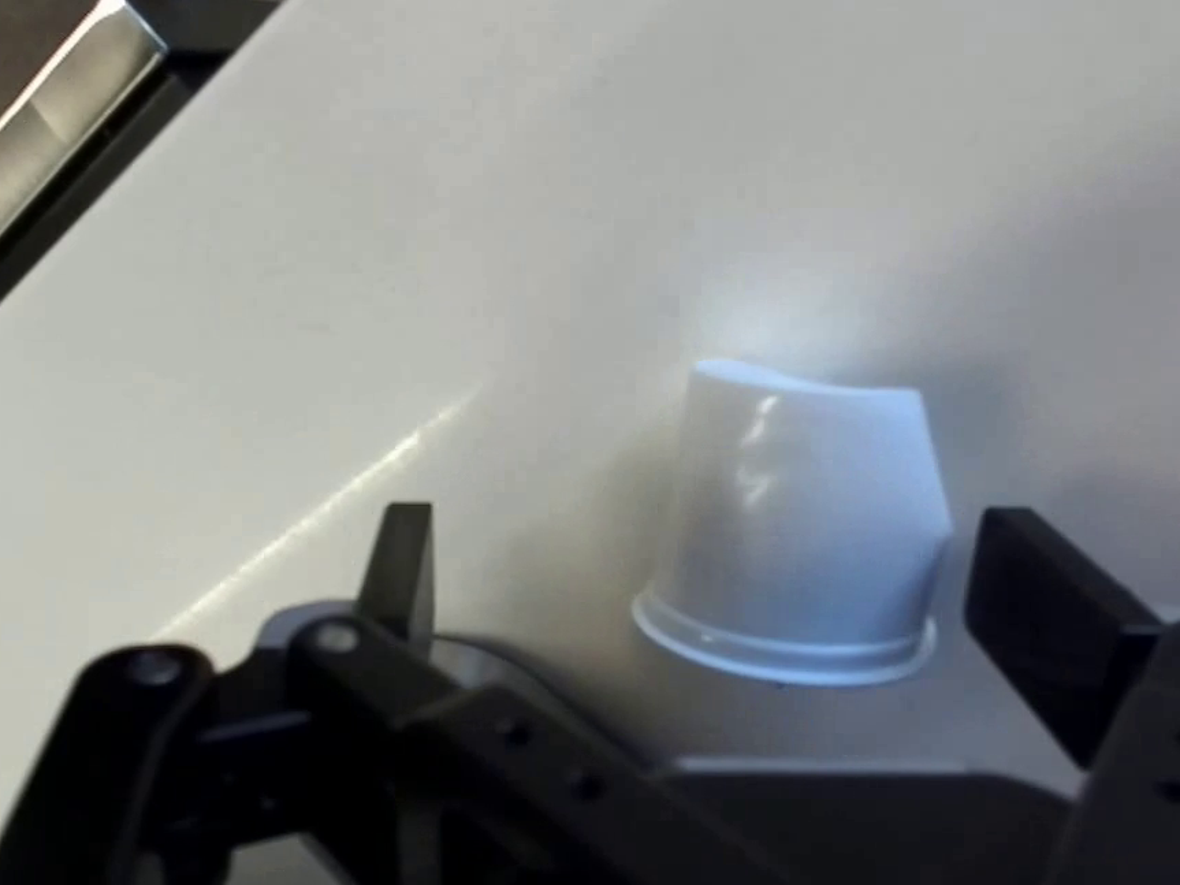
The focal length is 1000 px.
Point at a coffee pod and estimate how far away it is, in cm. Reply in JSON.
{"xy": [799, 519], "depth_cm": 16.4}
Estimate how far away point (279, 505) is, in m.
0.216
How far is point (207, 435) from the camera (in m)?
0.212
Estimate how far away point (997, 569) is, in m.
0.152
